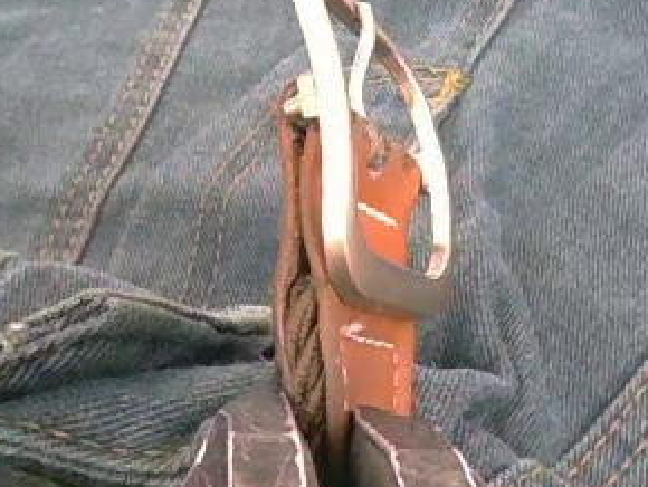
Input: From the viewpoint of this shot, is the surface at 608,461 under 7.1 centimetres away? (yes/no)
Output: No.
Input: Report the depth value at the surface at 584,34. Measure in centimetres. Round it.
Output: 22
Input: Camera-to-surface at 486,461 range? Measure in centimetres. Round it.
Output: 16
Input: Let me check the distance from the surface at 206,322 to the surface at 486,461. Measure in centimetres. Round it.
Output: 6
Input: Taking depth into account, what's the distance between the surface at 385,345 and the surface at 168,351? Measure in centimetres. Round it.
Output: 5
Input: Farther one, the surface at 385,345 or the surface at 206,322?
Output: surface at 206,322
